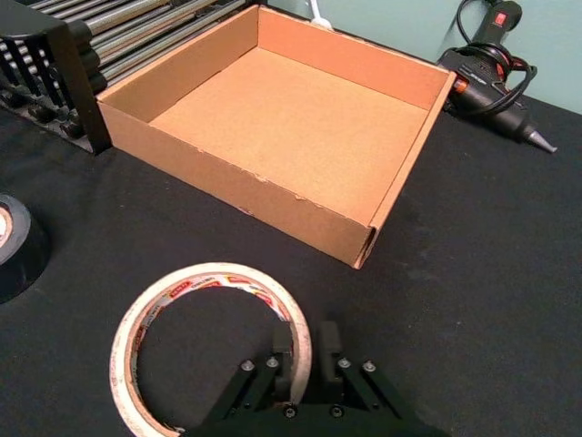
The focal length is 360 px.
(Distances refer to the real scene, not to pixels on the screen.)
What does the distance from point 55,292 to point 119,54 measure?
160mm

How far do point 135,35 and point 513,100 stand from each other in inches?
11.58

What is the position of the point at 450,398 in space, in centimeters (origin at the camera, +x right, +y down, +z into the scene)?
(7.7, 8.5, 17.3)

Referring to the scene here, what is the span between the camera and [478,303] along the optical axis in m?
0.21

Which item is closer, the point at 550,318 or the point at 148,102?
the point at 550,318

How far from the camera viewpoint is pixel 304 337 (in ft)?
0.57

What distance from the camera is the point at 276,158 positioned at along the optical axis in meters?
0.27

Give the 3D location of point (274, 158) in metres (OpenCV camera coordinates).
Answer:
(-0.014, -0.048, 0.266)

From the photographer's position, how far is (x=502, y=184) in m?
0.28

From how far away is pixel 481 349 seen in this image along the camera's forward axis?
7.48 inches

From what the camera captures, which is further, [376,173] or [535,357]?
[376,173]

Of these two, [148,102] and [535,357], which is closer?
[535,357]

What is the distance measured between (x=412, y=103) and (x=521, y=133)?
95 mm

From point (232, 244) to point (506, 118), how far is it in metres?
0.25

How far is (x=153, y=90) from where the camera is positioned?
0.881 ft

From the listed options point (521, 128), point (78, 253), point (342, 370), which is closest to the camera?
point (342, 370)

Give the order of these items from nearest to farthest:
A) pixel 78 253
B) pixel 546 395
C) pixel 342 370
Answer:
pixel 342 370, pixel 546 395, pixel 78 253

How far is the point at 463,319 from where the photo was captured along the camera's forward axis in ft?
0.66

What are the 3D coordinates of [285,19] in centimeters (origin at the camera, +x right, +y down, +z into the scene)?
(-0.8, -19.4, 33.8)

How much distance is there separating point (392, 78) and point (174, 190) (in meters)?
0.22

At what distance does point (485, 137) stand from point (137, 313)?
30.5cm

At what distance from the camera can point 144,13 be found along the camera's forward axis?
0.814 feet

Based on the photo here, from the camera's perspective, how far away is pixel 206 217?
22.8cm
